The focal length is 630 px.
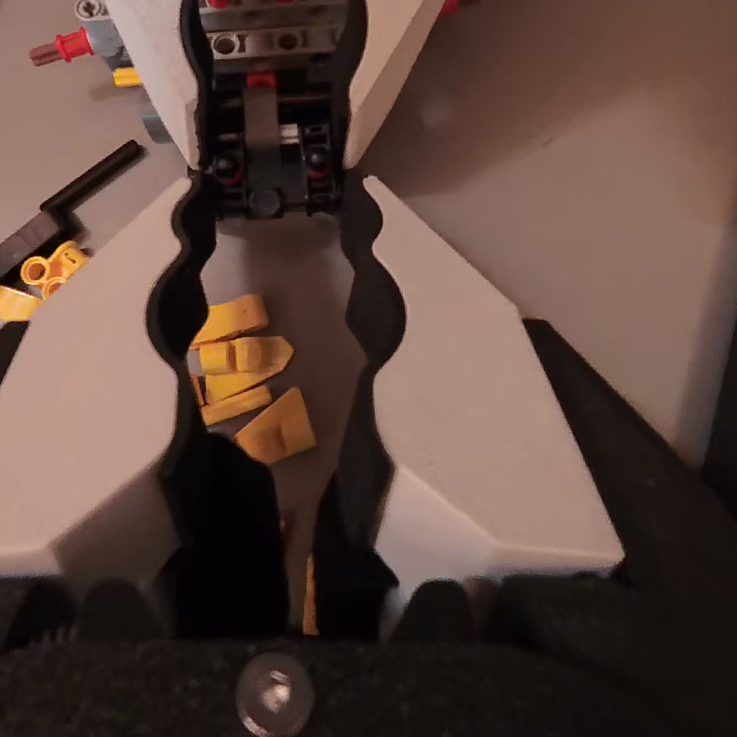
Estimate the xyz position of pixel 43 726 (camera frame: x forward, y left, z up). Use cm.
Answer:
(5.0, 2.5, -2.7)

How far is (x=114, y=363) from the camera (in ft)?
0.28

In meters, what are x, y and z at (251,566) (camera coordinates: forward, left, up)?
(0.150, 0.028, -0.043)

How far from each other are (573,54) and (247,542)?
15.1cm

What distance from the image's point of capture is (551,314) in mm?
161

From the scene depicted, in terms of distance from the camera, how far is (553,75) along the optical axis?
16.6cm

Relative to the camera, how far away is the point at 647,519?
0.08 meters

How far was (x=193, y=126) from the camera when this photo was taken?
12.3cm

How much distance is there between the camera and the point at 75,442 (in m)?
0.07

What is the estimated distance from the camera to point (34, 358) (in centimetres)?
8.3

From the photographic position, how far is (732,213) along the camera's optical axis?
165 millimetres

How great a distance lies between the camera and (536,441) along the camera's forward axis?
3.24 inches

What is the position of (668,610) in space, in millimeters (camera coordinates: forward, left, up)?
(69, -27, -22)
